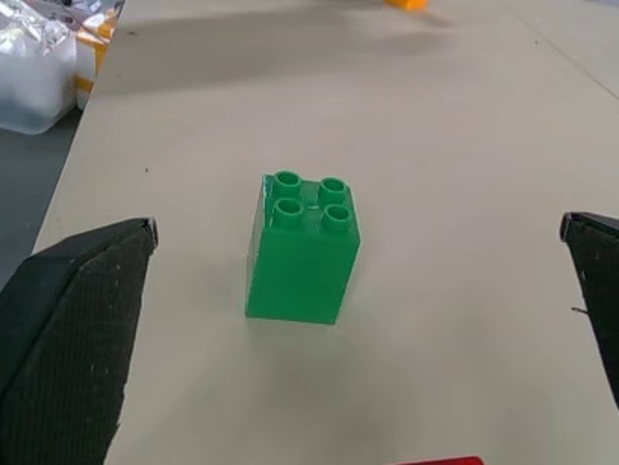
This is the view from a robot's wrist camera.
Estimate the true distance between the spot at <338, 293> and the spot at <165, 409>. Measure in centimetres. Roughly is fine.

7 cm or so.

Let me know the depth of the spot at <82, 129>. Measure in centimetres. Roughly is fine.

Its depth is about 29 cm.

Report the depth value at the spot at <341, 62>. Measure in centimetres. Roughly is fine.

Estimated at 42 cm.

